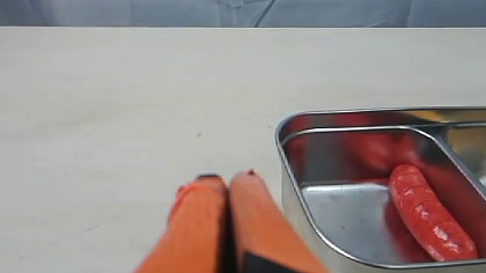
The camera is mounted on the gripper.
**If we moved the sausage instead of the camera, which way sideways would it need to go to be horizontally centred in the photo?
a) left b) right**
a)

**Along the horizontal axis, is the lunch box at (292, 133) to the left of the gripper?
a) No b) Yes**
a)

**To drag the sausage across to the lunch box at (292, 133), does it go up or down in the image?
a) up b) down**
a)

